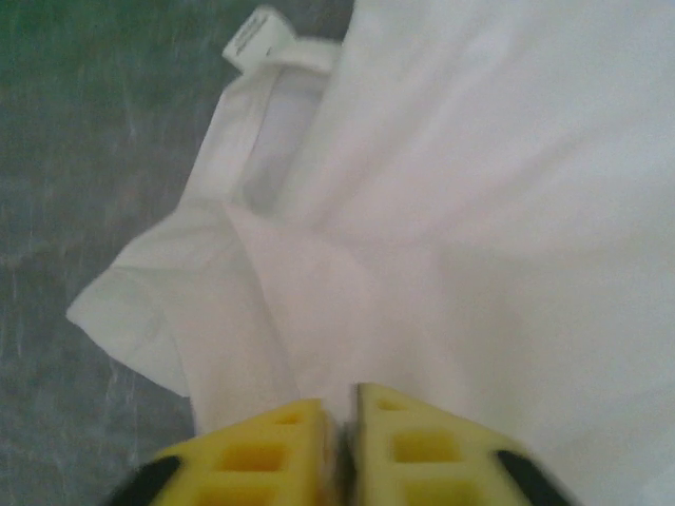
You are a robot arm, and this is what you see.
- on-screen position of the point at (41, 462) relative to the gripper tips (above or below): Below.
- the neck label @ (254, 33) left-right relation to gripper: Left.
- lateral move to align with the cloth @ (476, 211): Right: 4 centimetres.
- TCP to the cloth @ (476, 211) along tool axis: 6 centimetres.
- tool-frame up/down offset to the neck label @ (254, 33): Up: 8 centimetres.
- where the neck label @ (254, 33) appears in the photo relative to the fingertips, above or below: Above.
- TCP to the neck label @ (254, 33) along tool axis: 12 centimetres.
